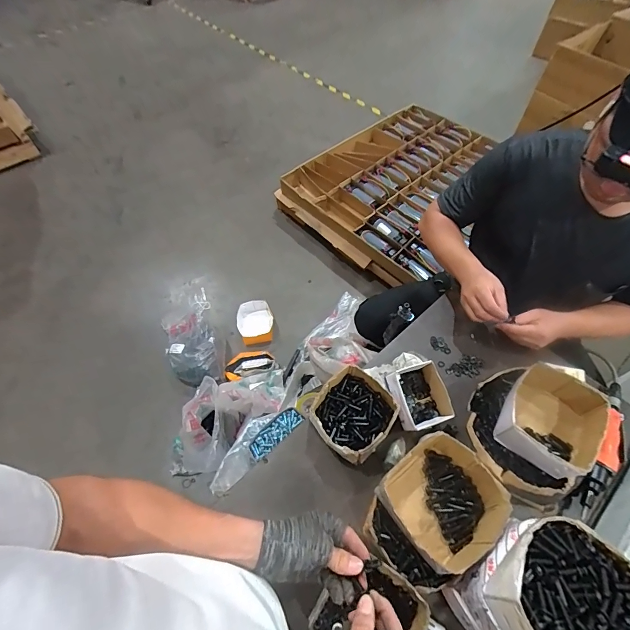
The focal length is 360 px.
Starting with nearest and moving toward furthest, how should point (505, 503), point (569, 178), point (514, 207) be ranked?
point (505, 503) → point (569, 178) → point (514, 207)

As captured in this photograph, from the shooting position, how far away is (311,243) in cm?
188.4

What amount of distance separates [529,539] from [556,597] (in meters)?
0.053

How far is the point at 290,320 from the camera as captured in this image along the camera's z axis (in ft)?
5.318

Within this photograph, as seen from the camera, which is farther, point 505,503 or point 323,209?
point 323,209

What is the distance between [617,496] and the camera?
67.3cm

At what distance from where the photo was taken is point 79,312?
62.77 inches

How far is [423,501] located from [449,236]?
600mm

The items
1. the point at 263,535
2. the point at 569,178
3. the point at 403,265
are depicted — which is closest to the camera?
the point at 263,535

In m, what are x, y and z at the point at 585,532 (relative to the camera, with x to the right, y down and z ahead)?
(0.312, 0.251, 0.411)

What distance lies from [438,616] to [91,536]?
528 mm

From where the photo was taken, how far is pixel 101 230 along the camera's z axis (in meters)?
1.623

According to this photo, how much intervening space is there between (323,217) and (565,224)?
1.147m

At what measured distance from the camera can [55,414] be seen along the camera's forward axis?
5.235 feet

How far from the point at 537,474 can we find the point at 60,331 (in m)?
1.795

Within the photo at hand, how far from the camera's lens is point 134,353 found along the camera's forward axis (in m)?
1.707

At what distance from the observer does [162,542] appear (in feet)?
1.282

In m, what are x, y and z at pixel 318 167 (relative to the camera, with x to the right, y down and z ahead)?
(0.017, -0.760, 1.834)

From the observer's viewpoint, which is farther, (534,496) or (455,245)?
(455,245)

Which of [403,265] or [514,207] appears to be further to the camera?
[403,265]

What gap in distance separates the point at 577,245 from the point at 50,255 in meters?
1.936

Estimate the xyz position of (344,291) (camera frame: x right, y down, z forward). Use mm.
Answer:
(136, -110, 1658)

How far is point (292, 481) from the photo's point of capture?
67.8 cm
